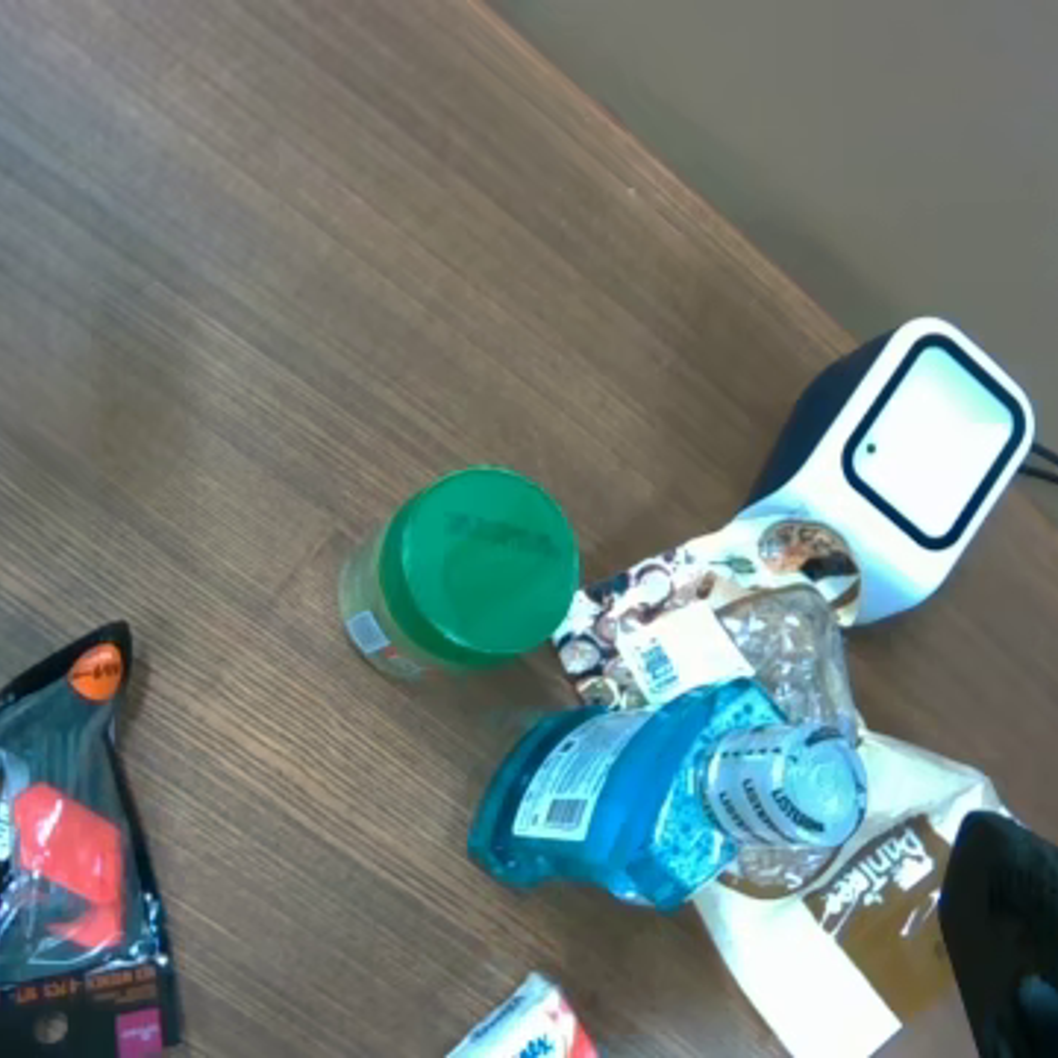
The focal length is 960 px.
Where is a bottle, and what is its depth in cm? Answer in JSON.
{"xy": [627, 803], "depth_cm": 28.2}
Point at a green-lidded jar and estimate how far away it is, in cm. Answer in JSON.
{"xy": [456, 583], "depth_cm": 31.6}
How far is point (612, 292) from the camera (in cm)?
48.3
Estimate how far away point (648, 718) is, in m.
0.328
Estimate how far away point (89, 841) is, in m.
0.307
